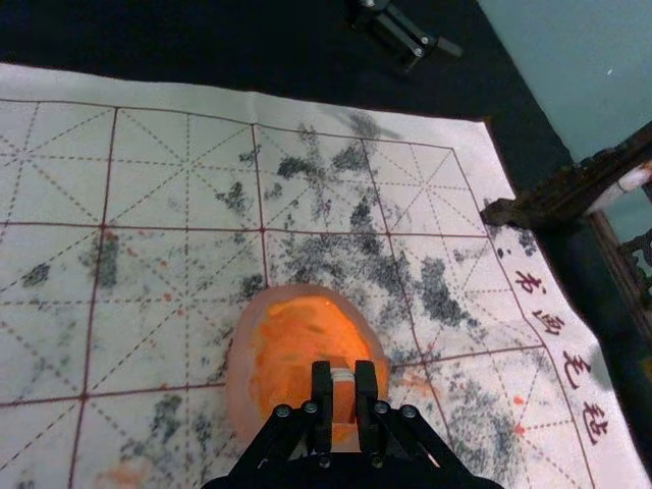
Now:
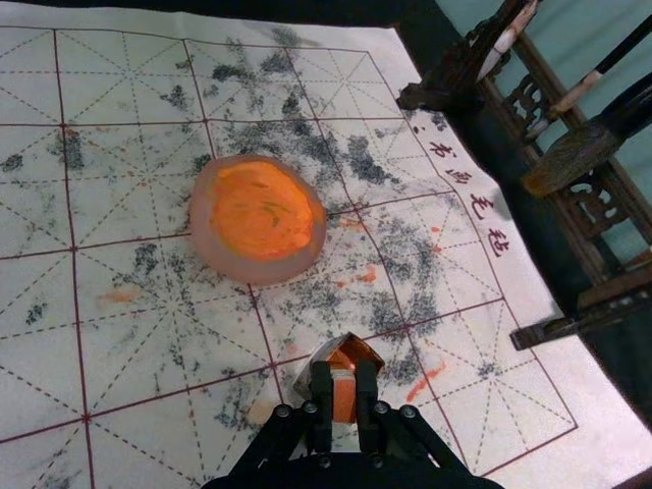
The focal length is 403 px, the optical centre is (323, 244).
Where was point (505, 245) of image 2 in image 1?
[603, 426]
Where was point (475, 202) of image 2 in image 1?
[568, 363]
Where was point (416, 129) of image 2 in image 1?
[500, 253]
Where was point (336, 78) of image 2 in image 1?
[415, 181]
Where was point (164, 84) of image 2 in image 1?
[223, 179]
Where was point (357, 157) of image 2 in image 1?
[430, 287]
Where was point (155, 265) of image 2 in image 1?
[176, 429]
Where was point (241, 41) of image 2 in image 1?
[315, 128]
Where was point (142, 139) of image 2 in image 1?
[187, 249]
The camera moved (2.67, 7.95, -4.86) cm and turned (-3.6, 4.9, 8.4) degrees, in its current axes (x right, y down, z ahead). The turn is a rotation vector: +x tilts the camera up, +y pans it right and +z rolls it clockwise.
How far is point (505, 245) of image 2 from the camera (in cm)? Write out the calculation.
In image 1: (603, 426)
Lens distortion: small
With the camera's turn undone = (603, 426) rotated by (3.6, -4.9, -8.4) degrees = (569, 351)
Shift in y = 351 - 245 = 106 px
Pixels from centre = 351 - 244 = 107 px
Depth = (focal length × move down - pixels from centre × move ahead) / shift = (403 × 7.95 - 107 × (-4.86)) / 106 = (3203.85 - (-520.02)) / 106 = 3723.87 / 106 = 35.1 cm
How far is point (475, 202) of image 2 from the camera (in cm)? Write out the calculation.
In image 1: (568, 363)
Lens distortion: small
With the camera's turn undone = (568, 363) rotated by (3.6, -4.9, -8.4) degrees = (532, 299)
Shift in y = 299 - 202 = 97 px
Pixels from centre = 299 - 244 = 55 px
Depth = (focal length × move down - pixels from centre × move ahead) / shift = (403 × 7.95 - 55 × (-4.86)) / 97 = (3203.85 - (-267.3)) / 97 = 3471.15 / 97 = 35.8 cm
